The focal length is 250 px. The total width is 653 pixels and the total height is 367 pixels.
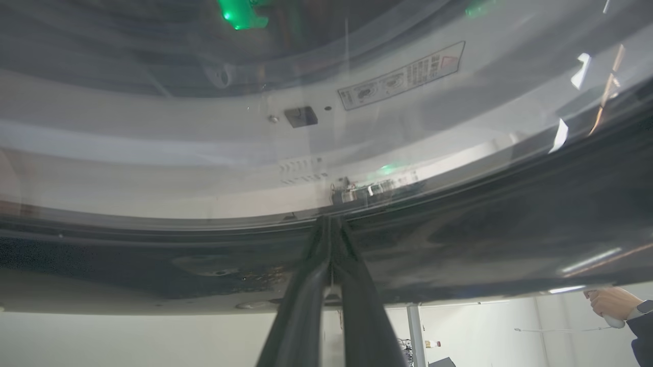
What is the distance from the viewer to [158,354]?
19.39 inches

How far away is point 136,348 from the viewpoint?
46.3cm

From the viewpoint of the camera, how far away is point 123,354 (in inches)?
17.22
